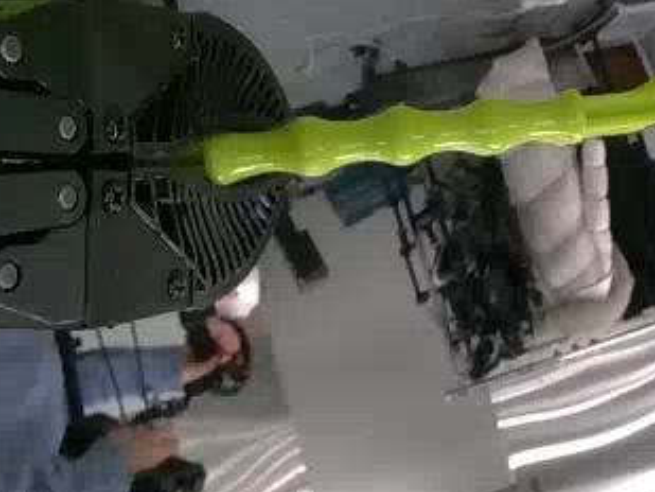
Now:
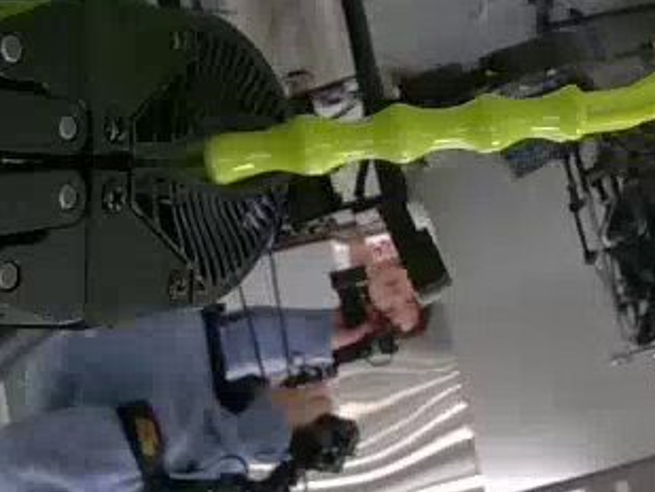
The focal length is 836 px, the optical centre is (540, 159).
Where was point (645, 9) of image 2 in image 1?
[466, 61]
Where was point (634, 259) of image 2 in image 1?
[466, 296]
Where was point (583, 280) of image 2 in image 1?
[414, 323]
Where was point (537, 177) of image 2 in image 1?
[366, 224]
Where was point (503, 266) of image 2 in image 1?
[335, 315]
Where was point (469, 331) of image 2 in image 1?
[303, 384]
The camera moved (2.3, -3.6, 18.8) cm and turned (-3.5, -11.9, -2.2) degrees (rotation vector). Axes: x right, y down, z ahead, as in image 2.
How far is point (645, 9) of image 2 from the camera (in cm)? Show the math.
Match in image 1: (466, 61)
Lens distortion: small
Without the rotation = (466, 61) rotated by (3.5, 11.9, 2.2) degrees = (645, 9)
Disparity in x = 645 − 645 = 0 px, too small to triangulate
Depth by eye ≈ 387.0 cm
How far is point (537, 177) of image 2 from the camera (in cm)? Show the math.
Match in image 1: (366, 224)
Lens distortion: small
Without the rotation = (366, 224) rotated by (3.5, 11.9, 2.2) degrees = (541, 169)
Disparity in y = 169 − 177 = -8 px, too small to triangulate
Depth by eye ≈ 460.2 cm
